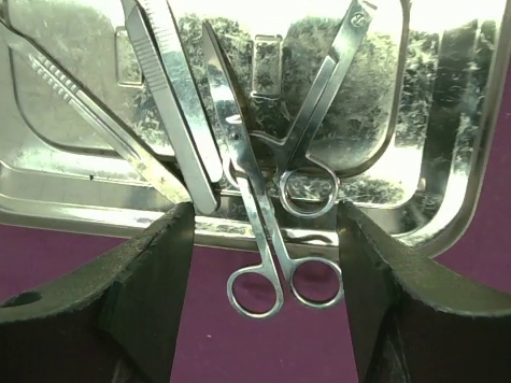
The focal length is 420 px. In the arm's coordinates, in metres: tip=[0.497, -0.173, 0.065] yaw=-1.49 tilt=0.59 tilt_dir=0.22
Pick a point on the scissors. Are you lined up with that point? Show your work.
Scissors: at (247, 176)
Spot straight below the gripper: (278, 170)
Gap right in the image ≈ -0.014 m
Gap up in the image ≈ -0.004 m
Image right, in the arm's axes = (cos(yaw), sin(yaw)) = (cos(-1.49), sin(-1.49)) = (0.081, -0.997)
Image up, in the arm's axes = (-sin(yaw), cos(yaw)) = (0.997, 0.081)
Move = gap right × image right + gap up × image up = -0.014 × (0.081, -0.997) + (-0.004) × (0.997, 0.081) = (-0.005, 0.014) m
Target = tip + move = (0.497, -0.173) + (-0.005, 0.014) = (0.492, -0.159) m
Distance to move = √((-0.005)² + 0.014²) = 0.015 m
Lined up (within 0.02 m)? 0.015 < 0.02, so yes
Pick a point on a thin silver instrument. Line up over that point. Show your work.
Thin silver instrument: at (169, 110)
Spot straight below the gripper: (278, 170)
Gap right in the image ≈ -0.048 m
Gap up in the image ≈ 0.026 m
Image right, in the arm's axes = (cos(yaw), sin(yaw)) = (cos(-1.49), sin(-1.49)) = (0.081, -0.997)
Image up, in the arm's axes = (-sin(yaw), cos(yaw)) = (0.997, 0.081)
Move = gap right × image right + gap up × image up = -0.048 × (0.081, -0.997) + 0.026 × (0.997, 0.081) = (0.022, 0.050) m
Target = tip + move = (0.497, -0.173) + (0.022, 0.050) = (0.519, -0.123) m
Distance to move = √(0.022² + 0.050²) = 0.055 m
Already lined up (within 0.02 m)? 0.055 ≥ 0.02, so no
